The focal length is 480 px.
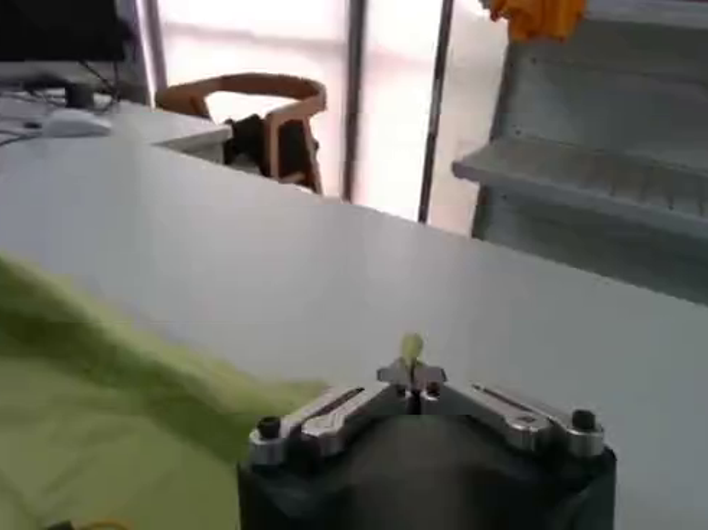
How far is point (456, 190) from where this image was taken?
1.581m

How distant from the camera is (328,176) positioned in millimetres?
2142

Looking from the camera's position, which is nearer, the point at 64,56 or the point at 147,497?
the point at 147,497

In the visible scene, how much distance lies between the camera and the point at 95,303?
0.350 metres

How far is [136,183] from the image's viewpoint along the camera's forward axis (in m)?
0.705

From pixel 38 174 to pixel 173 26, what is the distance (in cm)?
199.1

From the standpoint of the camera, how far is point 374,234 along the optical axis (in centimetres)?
58.0

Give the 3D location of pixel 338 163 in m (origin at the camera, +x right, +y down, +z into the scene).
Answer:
(-0.063, -0.437, 2.089)

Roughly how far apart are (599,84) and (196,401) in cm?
128.8

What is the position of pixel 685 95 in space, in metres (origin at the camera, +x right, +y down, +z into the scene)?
(0.811, -0.415, 1.095)

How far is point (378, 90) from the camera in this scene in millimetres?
1846

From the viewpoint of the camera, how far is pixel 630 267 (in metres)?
1.277

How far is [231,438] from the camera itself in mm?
284

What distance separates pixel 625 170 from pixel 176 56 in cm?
217.7

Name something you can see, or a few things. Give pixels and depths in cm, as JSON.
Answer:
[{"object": "shirt", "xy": [64, 389], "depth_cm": 32.4}]

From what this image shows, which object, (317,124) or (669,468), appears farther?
(317,124)

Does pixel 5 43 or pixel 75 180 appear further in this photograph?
pixel 5 43

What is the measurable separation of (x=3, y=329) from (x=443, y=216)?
1.405 m
